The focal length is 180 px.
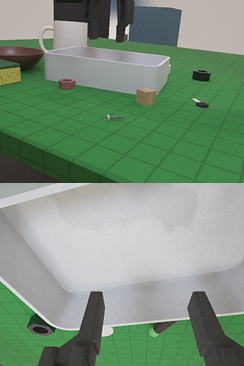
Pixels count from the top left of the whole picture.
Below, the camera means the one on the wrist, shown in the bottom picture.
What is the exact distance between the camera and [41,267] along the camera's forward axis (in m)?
0.211

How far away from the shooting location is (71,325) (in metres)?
0.226

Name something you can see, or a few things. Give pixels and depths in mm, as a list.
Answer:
- bin [146,226]: 170 mm
- nut [40,323]: 293 mm

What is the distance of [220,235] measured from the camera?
172 mm

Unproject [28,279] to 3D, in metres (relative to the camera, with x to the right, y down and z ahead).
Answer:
(-0.097, 0.005, 0.188)

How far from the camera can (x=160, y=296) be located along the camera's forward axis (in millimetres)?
218

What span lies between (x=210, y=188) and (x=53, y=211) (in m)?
0.139

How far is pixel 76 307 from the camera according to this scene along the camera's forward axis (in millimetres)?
244

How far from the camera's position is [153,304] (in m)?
0.214

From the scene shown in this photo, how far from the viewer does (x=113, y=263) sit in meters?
0.208

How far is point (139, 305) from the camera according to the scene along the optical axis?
218 millimetres

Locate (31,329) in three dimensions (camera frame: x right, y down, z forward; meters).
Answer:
(-0.148, 0.090, 0.305)

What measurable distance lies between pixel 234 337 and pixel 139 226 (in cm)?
30.3

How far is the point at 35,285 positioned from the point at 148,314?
129mm
